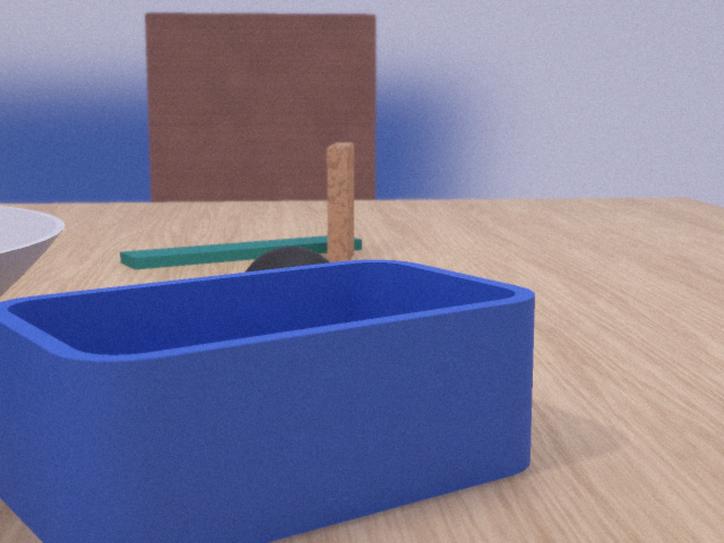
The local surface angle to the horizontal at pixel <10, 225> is 50 degrees.
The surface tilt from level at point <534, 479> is 0 degrees.
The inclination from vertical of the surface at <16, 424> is 0 degrees.
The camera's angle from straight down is 80 degrees.
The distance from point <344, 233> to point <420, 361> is 14 inches.
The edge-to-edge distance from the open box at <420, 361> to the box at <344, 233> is 11 inches.
